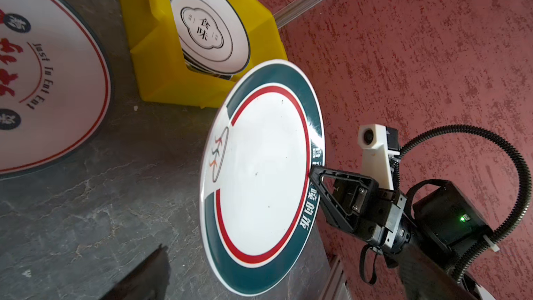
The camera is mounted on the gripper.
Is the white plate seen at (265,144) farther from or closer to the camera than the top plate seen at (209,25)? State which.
closer

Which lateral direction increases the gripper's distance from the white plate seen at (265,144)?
right

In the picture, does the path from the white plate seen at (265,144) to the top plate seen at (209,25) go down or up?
up

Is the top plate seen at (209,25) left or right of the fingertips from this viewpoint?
left

